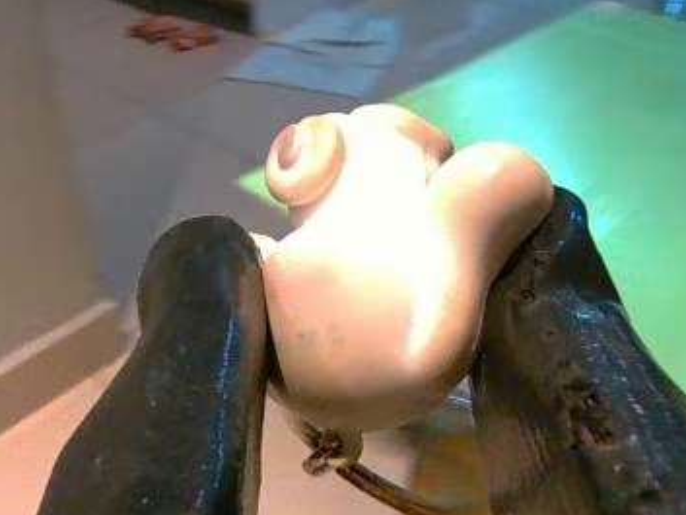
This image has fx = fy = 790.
Along the camera's viewing axis, the spot at pixel (622, 428) is 0.063 metres out.
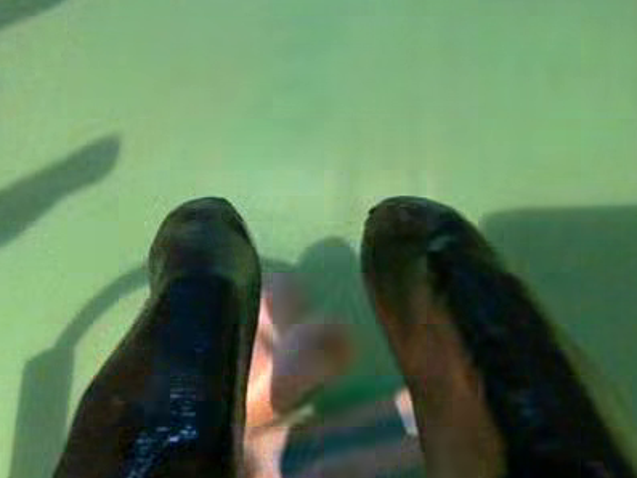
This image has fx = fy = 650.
Along the camera's viewing axis, the charm at (304, 355) is 0.127 metres out.
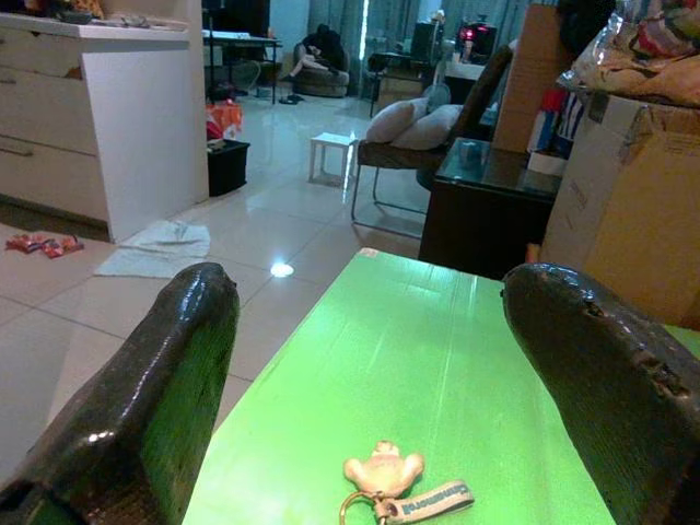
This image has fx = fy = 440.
Along the camera's viewing axis, the keys at (396, 486) is 0.272 metres out.
